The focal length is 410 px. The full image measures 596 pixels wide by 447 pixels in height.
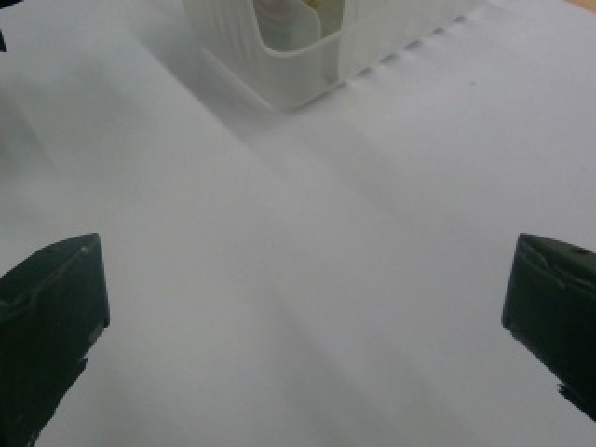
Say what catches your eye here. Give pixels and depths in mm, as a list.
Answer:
- bin (323, 45): 237 mm

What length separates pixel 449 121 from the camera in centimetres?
26.7

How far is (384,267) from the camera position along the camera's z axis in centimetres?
21.3

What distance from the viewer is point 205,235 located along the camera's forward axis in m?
0.226

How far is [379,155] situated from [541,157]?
9.5 cm

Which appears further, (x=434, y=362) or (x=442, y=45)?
(x=442, y=45)

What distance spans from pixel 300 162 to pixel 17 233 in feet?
0.575

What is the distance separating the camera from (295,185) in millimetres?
243

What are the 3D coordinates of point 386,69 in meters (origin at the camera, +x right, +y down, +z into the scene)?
(0.063, -0.111, 0.296)

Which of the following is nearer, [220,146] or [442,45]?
[220,146]

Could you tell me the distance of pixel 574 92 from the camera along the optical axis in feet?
0.915

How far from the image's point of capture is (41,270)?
0.218 ft

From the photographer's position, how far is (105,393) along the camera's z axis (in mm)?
181

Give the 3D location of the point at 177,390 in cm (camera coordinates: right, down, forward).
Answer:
(-5.5, 7.7, 18.2)

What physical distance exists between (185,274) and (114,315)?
1.61 inches

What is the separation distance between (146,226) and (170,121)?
8.5 centimetres

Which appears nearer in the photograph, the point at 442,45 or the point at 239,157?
the point at 239,157

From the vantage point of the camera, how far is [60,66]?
314 millimetres
